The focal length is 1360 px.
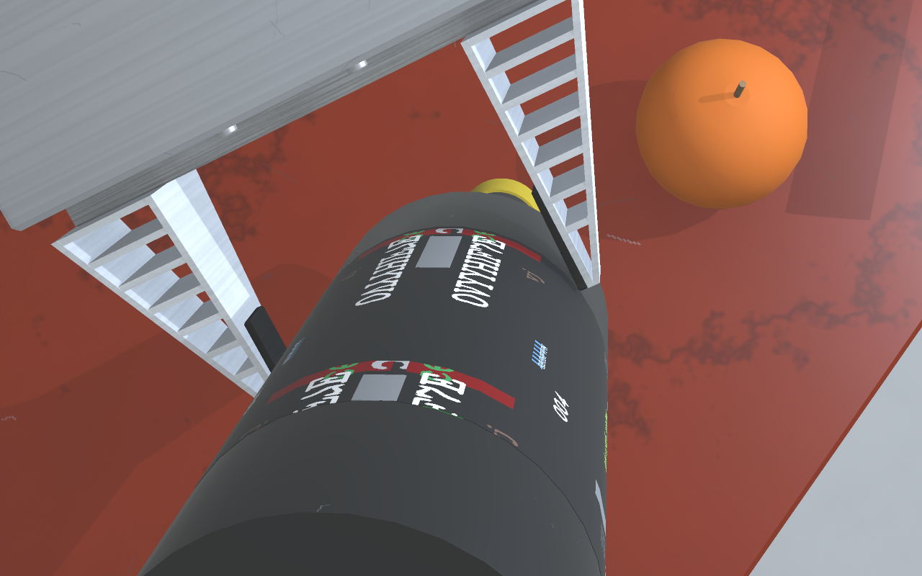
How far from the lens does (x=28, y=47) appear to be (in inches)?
11.95

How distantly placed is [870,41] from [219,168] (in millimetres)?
274

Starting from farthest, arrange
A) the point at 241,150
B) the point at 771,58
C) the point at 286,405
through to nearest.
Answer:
the point at 241,150, the point at 771,58, the point at 286,405

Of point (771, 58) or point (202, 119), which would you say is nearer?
point (202, 119)

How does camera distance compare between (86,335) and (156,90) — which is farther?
(86,335)

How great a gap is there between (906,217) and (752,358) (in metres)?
0.087

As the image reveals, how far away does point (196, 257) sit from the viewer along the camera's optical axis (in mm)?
325

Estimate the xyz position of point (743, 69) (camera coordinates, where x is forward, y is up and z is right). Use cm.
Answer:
(49.8, 8.0, 10.3)

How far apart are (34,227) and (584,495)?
366 millimetres

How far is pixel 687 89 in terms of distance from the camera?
49.8 centimetres

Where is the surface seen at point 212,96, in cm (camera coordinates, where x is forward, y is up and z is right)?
(30.2, 4.3, -5.5)

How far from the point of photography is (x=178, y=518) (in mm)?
213

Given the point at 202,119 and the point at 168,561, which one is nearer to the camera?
the point at 168,561

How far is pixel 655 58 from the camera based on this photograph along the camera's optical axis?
0.562m

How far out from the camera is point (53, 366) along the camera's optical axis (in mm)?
528

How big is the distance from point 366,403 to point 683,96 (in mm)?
307

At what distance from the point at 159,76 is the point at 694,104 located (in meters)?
0.247

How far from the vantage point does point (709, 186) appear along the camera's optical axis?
50.4 cm

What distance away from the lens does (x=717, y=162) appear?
49.7 centimetres

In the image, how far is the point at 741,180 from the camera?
0.501 m

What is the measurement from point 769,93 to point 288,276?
0.647 ft

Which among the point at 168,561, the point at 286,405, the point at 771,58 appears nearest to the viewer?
the point at 168,561

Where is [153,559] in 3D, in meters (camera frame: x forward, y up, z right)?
(0.195, -0.039, -0.044)
